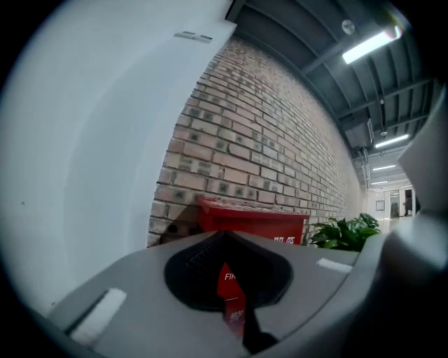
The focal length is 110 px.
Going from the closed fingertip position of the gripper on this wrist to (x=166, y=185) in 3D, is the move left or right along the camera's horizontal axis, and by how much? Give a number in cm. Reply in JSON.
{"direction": "left", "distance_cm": 21.0}

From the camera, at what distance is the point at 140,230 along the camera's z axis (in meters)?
0.287

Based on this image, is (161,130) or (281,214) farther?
(161,130)

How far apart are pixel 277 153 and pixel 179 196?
55.8 cm

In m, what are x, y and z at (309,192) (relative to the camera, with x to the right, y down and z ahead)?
(0.635, 0.103, 0.659)

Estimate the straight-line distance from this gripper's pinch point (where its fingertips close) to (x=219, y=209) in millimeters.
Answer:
78

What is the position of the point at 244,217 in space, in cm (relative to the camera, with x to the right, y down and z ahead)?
(4.1, 7.8, 20.5)

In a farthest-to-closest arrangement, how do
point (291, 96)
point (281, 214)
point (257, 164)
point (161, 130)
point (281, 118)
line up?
point (291, 96)
point (281, 118)
point (257, 164)
point (161, 130)
point (281, 214)

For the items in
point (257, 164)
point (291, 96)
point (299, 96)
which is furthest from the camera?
point (299, 96)

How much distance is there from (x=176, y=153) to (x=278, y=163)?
0.526 m

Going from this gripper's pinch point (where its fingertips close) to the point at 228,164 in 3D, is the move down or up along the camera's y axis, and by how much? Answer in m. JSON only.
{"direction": "up", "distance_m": 0.113}

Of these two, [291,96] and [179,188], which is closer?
[179,188]

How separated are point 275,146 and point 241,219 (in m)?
0.517

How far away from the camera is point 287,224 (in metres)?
0.266

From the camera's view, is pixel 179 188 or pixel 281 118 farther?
pixel 281 118

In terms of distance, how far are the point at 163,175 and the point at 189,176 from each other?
9.3cm

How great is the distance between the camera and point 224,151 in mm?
444

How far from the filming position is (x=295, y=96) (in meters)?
0.856

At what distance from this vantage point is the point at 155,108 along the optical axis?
286 mm

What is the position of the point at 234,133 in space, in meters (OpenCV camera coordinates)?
(0.049, -0.212, 0.472)

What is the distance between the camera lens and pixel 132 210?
28.3 centimetres

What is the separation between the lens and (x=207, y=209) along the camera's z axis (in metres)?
0.190

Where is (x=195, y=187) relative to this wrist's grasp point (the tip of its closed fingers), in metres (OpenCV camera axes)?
(-0.114, -0.023, 0.271)

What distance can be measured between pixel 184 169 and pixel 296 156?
0.714m

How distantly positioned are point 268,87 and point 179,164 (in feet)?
3.019

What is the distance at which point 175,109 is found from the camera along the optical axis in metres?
0.364

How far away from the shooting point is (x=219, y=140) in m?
0.441
